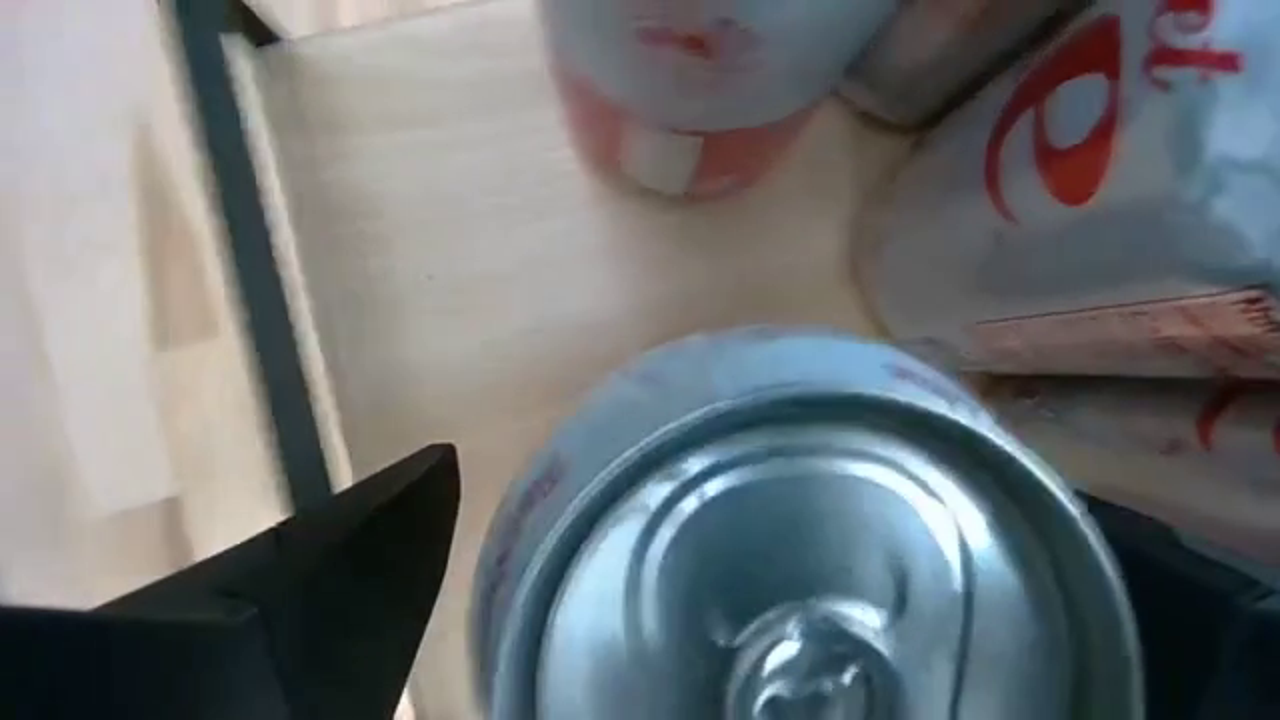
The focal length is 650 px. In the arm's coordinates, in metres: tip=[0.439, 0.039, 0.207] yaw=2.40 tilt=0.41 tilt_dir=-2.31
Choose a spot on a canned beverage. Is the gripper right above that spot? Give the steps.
Canned beverage: pixel (801, 541)
Where the gripper would land: (715, 469)
Error right in the image ≈ 0.004 m
Error up in the image ≈ -0.001 m
Image right, in the arm's axes = (cos(yaw), sin(yaw)) = (cos(2.40), sin(2.40)) = (-0.737, 0.675)
Image up, in the arm's axes = (-sin(yaw), cos(yaw)) = (-0.675, -0.737)
Move = error right × image right + error up × image up = 0.004 × (-0.737, 0.675) + (-0.001) × (-0.675, -0.737) = (-0.002, 0.003) m
New position = tip + move = (0.439, 0.039) + (-0.002, 0.003) = (0.437, 0.042) m
Distance to move = √((-0.002)² + 0.003²) = 0.004 m
Lined up (within 0.02 m)? 0.004 < 0.02, so yes
